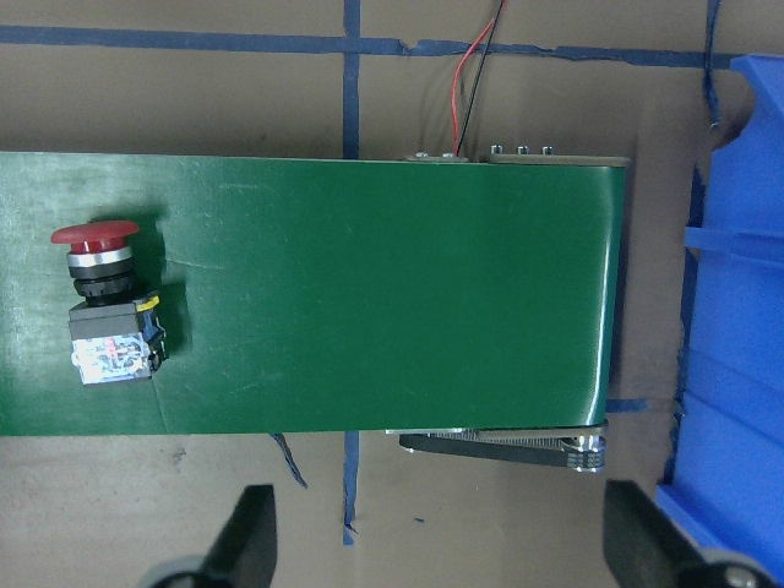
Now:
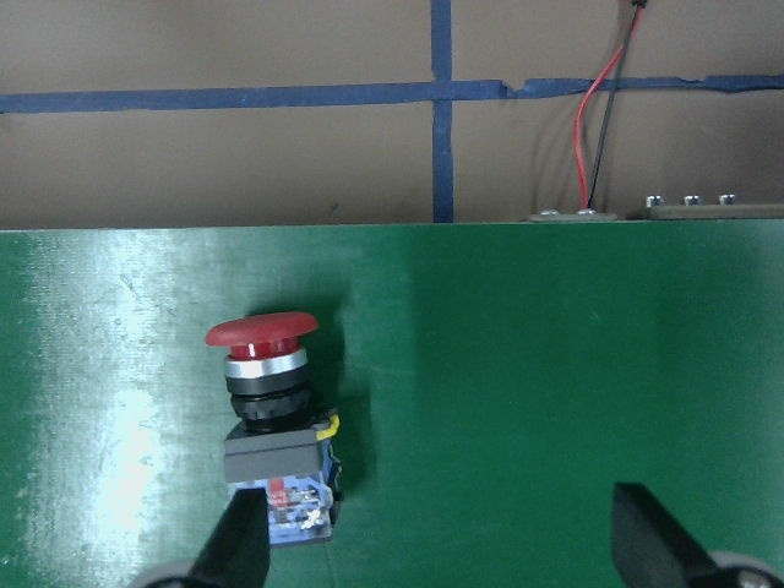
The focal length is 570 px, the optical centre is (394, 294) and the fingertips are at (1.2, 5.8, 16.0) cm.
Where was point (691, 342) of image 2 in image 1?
[500, 261]
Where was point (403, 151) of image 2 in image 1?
[319, 93]
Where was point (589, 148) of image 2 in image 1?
[465, 100]
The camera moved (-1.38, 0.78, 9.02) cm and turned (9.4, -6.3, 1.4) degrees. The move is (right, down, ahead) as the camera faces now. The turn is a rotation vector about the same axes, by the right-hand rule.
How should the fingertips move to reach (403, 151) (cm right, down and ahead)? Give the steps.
In image 1: (319, 93)
Lens distortion: small
Without the rotation = (319, 93) rotated by (-9.4, 6.3, -1.4) degrees = (381, 196)
Disparity in y = 196 - 151 = 45 px
Pixels from centre = 196 - 294 = -98 px
Depth = (focal length * move down - pixels from centre * move ahead) / disparity = (570 * 0.78 - (-98) * 9.02) / 45 = (444.6 - (-883.96)) / 45 = 1328.56 / 45 = 29.5 cm
Right of the camera = (x - centre x) * depth / focal length = (403 - 394) * 29.5 / 570 = 0.5 cm
Down from the camera = (y - centre y) * depth / focal length = (151 - 294) * 29.5 / 570 = -7.4 cm
Offset = (right, down, depth) - fingertips = (0.5, -7.4, 29.5) - (1.2, 5.8, 16.0) = (-0.7, -13.2, 13.5) cm
Between the fingers? no
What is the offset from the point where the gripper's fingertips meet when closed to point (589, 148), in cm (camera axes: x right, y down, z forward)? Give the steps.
In image 1: (465, 100)
Lens distortion: small
Without the rotation = (465, 100) rotated by (-9.4, 6.3, -1.4) degrees = (522, 195)
Disparity in x = 522 - 589 = -67 px
Pixels from centre = 522 - 394 = 128 px
Depth = (focal length * move right - pixels from centre * move ahead) / disparity = (570 * (-1.38) - 128 * 9.02) / (-67) = (-786.6 - 1154.56) / (-67) = -1941.16 / (-67) = 29.0 cm
Right of the camera = (x - centre x) * depth / focal length = (589 - 394) * 29.0 / 570 = 9.9 cm
Down from the camera = (y - centre y) * depth / focal length = (148 - 294) * 29.0 / 570 = -7.4 cm
Offset = (right, down, depth) - fingertips = (9.9, -7.4, 29.0) - (1.2, 5.8, 16.0) = (8.7, -13.2, 13.0) cm
Between the fingers? no
